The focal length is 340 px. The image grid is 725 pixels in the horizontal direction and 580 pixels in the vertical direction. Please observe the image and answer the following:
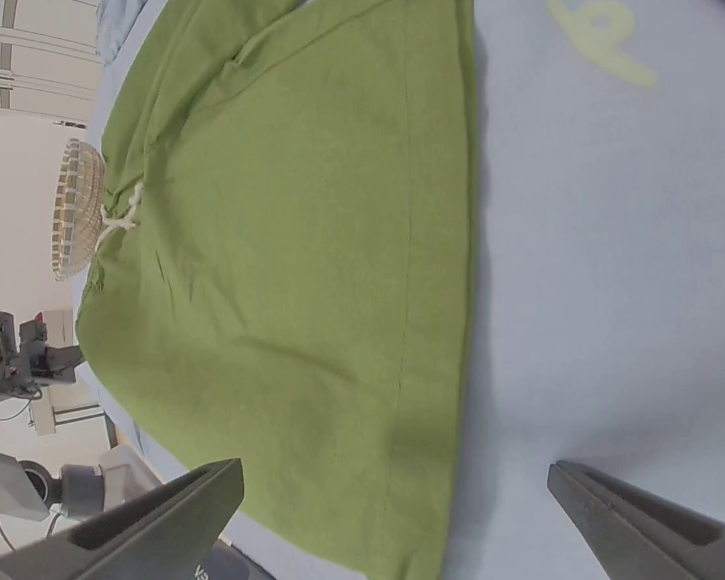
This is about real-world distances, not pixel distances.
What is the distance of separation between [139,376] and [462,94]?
0.925ft

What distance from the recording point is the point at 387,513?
11.2 centimetres

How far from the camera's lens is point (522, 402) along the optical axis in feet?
0.288

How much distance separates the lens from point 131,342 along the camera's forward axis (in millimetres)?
267

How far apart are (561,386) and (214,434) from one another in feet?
0.571

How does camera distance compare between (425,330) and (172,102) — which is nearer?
(425,330)

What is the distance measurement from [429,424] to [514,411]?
1.09 inches

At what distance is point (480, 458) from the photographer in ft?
0.325

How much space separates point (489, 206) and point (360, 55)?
81 mm

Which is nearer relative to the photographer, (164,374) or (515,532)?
(515,532)

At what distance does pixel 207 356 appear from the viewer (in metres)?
0.195

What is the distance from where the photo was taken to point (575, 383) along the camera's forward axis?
77 mm

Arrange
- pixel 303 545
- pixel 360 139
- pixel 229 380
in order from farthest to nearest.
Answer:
pixel 229 380 > pixel 303 545 > pixel 360 139

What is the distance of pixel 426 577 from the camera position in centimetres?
10.3

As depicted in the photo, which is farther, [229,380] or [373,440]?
[229,380]

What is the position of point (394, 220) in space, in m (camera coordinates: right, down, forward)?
(0.010, -0.023, 0.110)

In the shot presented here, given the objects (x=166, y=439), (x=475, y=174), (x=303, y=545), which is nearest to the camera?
(x=475, y=174)

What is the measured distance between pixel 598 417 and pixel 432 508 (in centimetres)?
6.3

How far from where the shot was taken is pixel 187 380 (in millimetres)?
199

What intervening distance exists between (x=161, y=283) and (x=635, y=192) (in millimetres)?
275

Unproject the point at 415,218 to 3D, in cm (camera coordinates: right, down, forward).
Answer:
(1.7, -2.3, 10.5)

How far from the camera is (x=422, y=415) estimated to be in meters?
0.104

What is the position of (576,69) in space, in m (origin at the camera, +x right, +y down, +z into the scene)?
(0.059, -0.063, 0.073)
